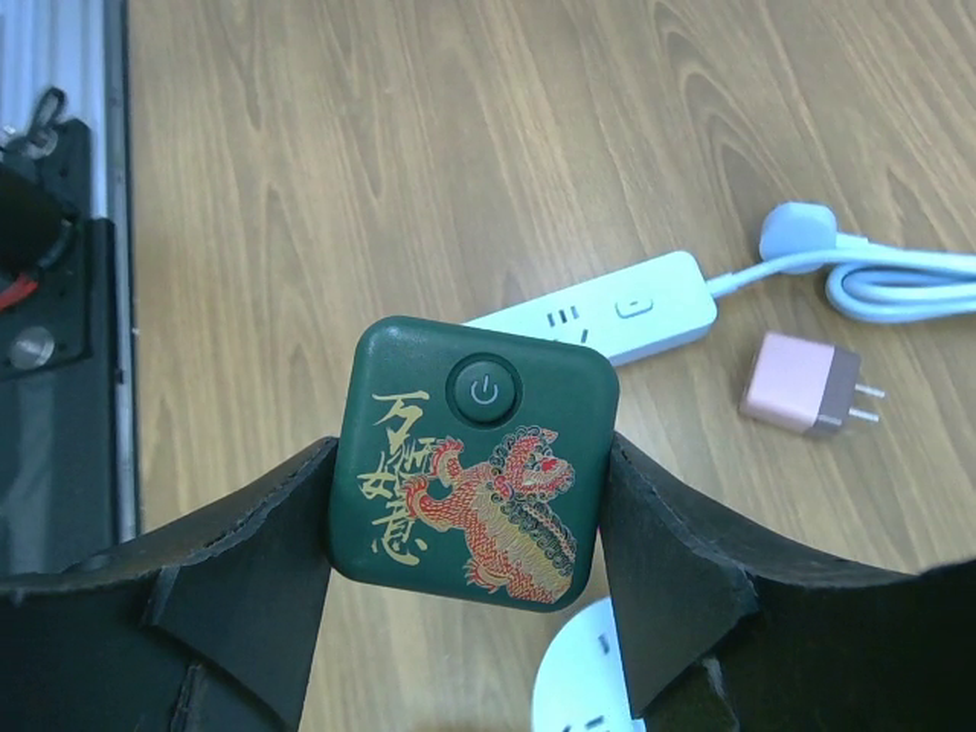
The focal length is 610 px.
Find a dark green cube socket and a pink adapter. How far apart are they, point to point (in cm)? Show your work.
Dark green cube socket: at (476, 441), depth ~ 12.6 cm
Pink adapter: at (801, 389), depth ~ 28.3 cm
Difference in the image plane ~ 15.0 cm
Depth difference = 28.3 - 12.6 = 15.7 cm
Distance = sqrt(difference in the image plane**2 + depth difference**2) = sqrt(15.0**2 + 15.7**2) = 21.7 cm
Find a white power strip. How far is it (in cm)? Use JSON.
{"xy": [632, 313], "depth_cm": 30.6}
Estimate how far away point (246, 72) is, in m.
0.445
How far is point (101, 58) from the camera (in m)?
0.479
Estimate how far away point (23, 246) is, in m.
0.383
